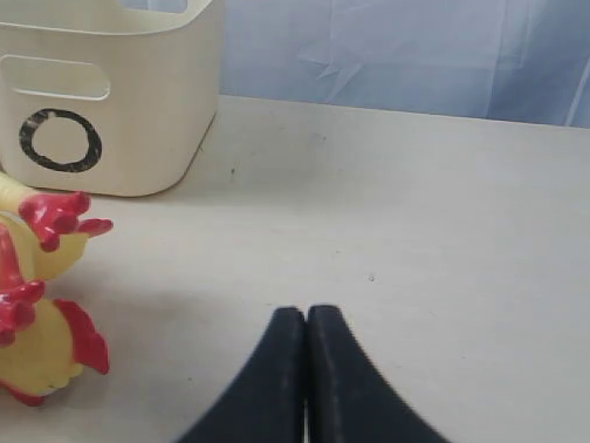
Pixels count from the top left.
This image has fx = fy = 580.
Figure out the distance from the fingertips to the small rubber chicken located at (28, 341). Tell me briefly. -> The small rubber chicken located at (28, 341) is 22.7 centimeters away.
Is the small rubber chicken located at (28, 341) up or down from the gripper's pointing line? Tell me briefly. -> Move down.
